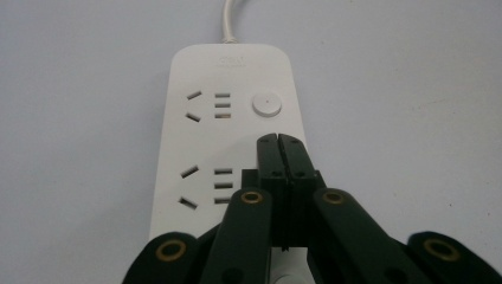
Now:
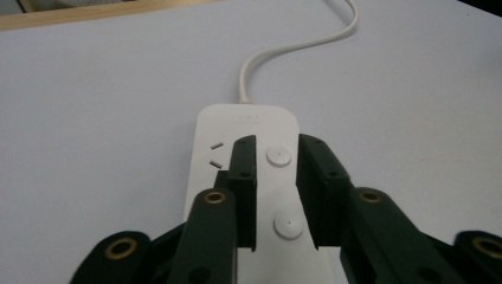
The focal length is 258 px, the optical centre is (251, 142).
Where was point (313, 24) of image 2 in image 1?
out of view
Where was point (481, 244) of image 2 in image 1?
on the gripper
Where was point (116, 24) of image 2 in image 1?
out of view
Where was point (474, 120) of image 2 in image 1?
[498, 52]
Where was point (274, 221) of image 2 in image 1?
hidden
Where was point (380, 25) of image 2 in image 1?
out of view
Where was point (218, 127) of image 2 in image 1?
[196, 72]
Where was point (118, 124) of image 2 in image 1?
[87, 75]
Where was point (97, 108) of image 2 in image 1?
[61, 56]
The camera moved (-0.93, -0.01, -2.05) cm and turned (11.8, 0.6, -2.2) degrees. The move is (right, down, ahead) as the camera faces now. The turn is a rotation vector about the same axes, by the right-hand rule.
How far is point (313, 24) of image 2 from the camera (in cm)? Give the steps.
In image 1: out of view, so can't triangulate
Depth by eye ~ 34.9 cm
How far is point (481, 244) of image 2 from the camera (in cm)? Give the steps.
In image 1: it moves with the camera, so can't triangulate
Depth by eye ~ 5.9 cm
